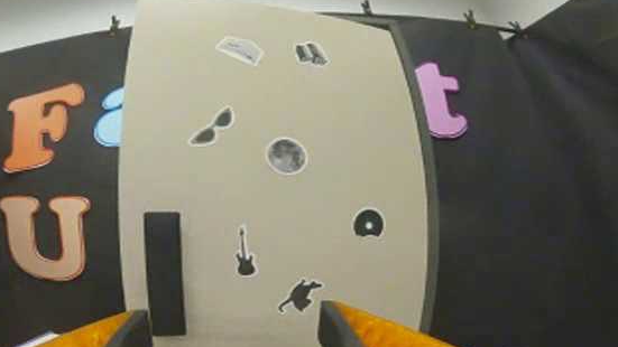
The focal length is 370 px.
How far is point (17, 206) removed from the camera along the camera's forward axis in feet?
2.600

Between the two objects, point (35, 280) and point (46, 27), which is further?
point (46, 27)

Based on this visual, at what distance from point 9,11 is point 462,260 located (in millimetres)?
2308

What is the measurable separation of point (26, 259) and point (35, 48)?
2.587 feet

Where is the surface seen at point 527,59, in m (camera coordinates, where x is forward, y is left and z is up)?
(1.063, -0.789, 0.449)

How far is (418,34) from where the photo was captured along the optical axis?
3.457 ft

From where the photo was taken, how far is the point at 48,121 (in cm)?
84.7

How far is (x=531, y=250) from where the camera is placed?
0.932 meters

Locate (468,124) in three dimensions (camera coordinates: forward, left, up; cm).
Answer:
(100.2, -47.3, 16.3)

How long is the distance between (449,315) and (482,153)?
518mm

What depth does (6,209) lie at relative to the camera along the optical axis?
786 millimetres

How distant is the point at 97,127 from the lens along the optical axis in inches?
33.90

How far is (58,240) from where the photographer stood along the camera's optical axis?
31.17 inches

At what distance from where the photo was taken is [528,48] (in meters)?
1.062

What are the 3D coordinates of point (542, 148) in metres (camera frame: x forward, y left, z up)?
(1.001, -0.756, 0.098)

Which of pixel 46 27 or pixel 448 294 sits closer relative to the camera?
pixel 448 294

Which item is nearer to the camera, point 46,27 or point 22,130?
point 22,130

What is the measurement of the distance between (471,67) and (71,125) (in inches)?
47.70

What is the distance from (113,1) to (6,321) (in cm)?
157.5

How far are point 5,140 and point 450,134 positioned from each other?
1312 mm

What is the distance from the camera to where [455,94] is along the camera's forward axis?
1.019m
